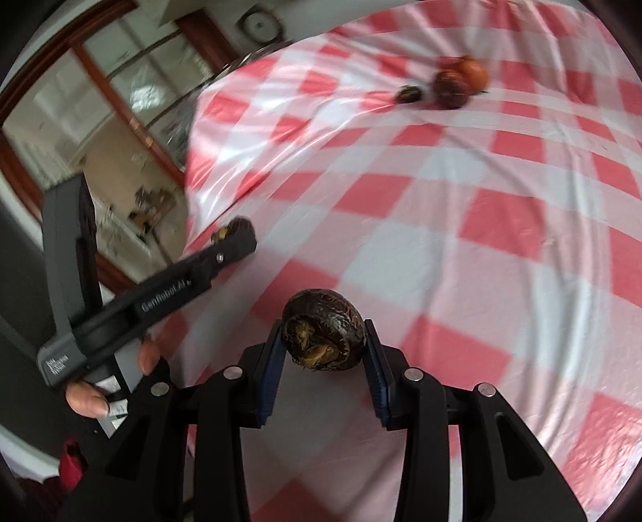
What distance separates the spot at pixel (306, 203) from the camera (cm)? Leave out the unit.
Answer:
24.5
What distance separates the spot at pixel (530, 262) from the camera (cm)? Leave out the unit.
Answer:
10.5
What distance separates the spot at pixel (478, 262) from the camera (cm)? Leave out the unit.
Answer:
12.4
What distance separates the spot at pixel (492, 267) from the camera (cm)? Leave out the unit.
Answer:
11.7
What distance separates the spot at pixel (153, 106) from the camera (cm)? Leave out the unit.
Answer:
111.5
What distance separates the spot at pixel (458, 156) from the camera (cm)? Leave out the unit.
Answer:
18.7
